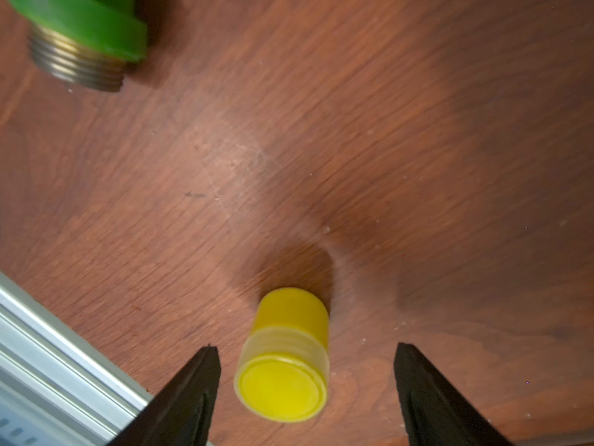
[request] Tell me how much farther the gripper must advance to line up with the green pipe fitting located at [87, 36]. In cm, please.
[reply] around 0.9 cm
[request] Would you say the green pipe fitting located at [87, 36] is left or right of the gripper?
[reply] left
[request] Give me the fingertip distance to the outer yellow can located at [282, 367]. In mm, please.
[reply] around 13 mm
